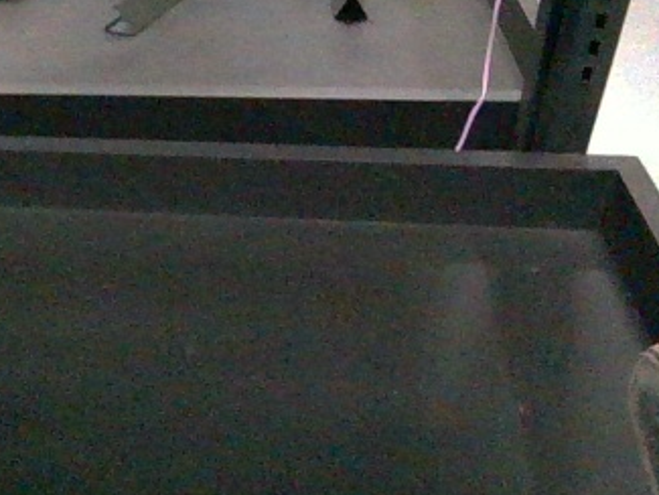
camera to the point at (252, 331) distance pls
67.1 cm
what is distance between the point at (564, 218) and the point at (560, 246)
3.4 cm
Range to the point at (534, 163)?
78.2 cm
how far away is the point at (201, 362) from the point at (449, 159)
30.9 cm
